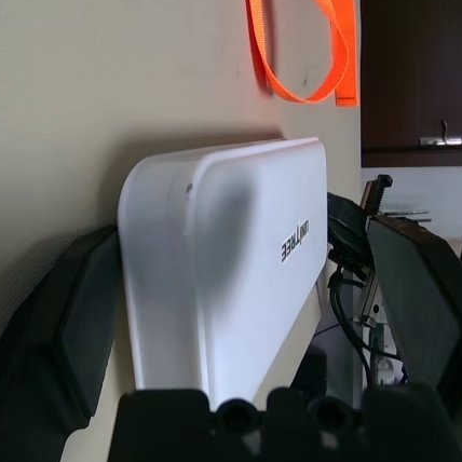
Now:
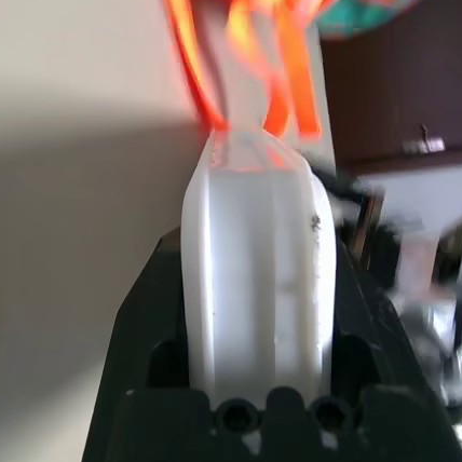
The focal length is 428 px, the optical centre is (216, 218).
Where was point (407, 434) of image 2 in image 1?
on the gripper
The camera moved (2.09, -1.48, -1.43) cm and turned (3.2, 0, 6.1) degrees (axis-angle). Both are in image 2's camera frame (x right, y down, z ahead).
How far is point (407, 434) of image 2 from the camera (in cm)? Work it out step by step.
Same point in image 1: it moves with the camera, so can't triangulate
Estimated depth ≈ 5.8 cm
